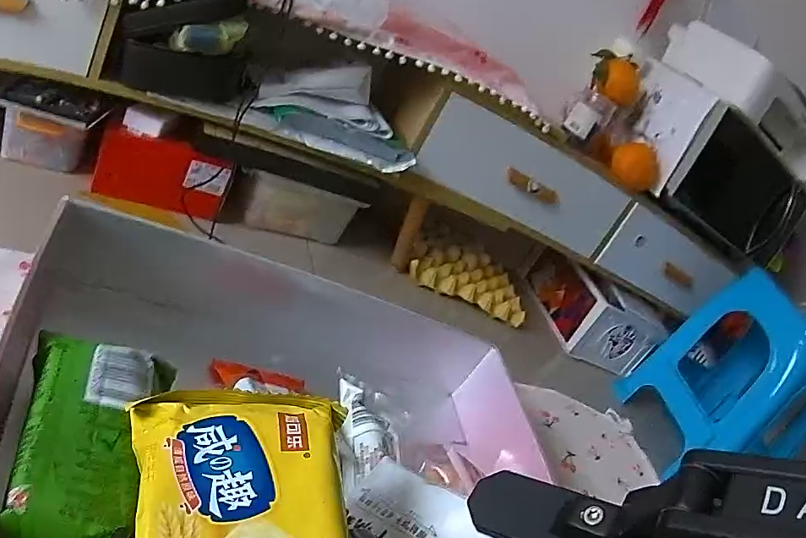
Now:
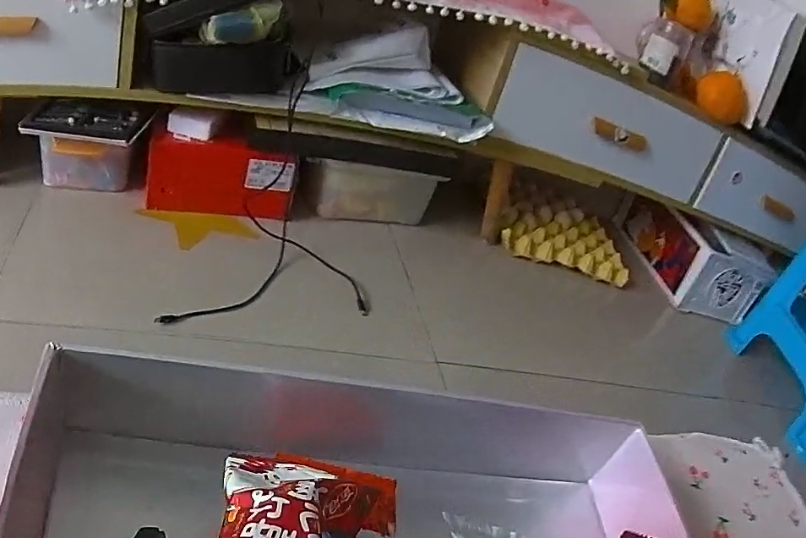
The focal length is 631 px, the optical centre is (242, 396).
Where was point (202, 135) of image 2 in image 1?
[153, 132]
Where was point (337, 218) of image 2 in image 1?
[261, 228]
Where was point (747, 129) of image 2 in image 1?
[655, 196]
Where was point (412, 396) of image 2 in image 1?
[317, 286]
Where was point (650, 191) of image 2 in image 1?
[554, 242]
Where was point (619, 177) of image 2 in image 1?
[527, 225]
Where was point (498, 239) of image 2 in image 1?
[407, 269]
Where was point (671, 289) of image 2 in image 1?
[564, 337]
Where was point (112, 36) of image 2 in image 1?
[93, 29]
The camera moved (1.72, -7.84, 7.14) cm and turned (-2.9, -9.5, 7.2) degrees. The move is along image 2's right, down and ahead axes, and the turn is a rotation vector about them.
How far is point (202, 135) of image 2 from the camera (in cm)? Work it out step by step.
Same point in image 1: (153, 132)
Lens distortion: too large to triangulate
Depth ≈ 86.5 cm
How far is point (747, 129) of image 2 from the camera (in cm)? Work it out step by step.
Same point in image 1: (655, 196)
Lens distortion: too large to triangulate
Depth ≈ 78.2 cm
